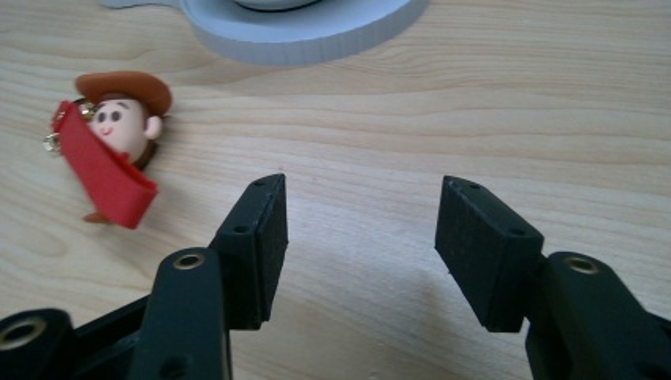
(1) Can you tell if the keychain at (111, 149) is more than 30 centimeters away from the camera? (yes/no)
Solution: No.
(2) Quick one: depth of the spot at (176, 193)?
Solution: About 15.4 centimeters.
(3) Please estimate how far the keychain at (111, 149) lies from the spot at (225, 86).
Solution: About 7.2 centimeters.
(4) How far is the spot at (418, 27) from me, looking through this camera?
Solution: About 20.1 centimeters.
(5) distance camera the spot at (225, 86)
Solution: About 19.1 centimeters.
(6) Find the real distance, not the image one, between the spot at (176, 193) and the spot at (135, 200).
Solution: About 3.1 centimeters.
